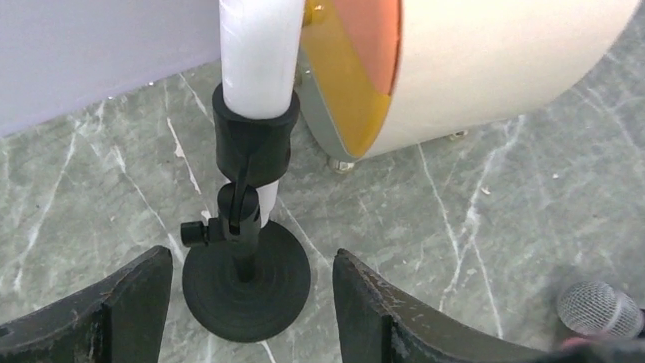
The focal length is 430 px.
Distance the end effector must still advance to draw even with the purple glitter microphone, in inches?
Approx. 2.8 in.

Please find the distance between the stand at pixel (x=245, y=269) and the gripper's fingertips. [inches]
Approx. 7.9 in.

Is the purple glitter microphone located at the right of the gripper, in this picture? (yes/no)
Yes.

